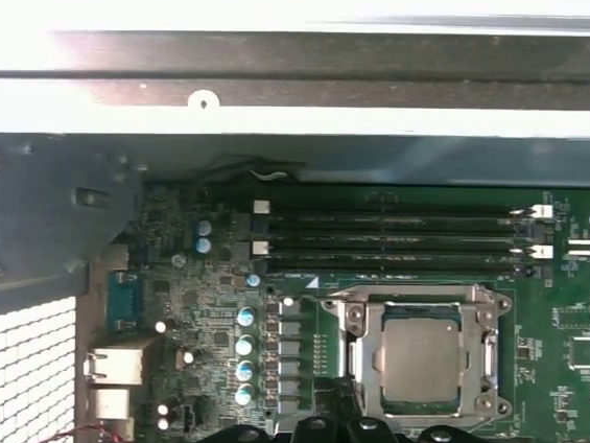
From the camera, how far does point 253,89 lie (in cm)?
7.6

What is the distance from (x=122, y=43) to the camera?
7.5 cm

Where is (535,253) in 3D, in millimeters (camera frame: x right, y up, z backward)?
(122, -16, -204)

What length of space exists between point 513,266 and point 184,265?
0.176 metres

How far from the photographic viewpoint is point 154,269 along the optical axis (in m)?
0.225

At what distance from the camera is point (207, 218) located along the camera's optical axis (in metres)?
0.225

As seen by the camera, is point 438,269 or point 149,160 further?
point 438,269

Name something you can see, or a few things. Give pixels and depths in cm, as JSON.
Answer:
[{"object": "cpu", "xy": [421, 358], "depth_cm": 21.1}]

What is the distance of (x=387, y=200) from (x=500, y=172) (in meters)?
0.057

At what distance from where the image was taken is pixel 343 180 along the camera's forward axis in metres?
0.221

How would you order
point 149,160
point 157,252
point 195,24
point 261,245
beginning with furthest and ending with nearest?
point 157,252 > point 261,245 > point 149,160 > point 195,24

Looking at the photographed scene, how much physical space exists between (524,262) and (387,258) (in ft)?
0.233

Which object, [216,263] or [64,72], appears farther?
[216,263]

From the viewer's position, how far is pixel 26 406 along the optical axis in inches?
6.13

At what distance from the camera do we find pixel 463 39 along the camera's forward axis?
0.074 meters

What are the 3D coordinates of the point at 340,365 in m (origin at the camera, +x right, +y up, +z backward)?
(0.024, -0.075, -0.215)

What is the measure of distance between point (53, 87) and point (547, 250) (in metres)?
0.215

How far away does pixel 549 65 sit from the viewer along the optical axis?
2.90 inches
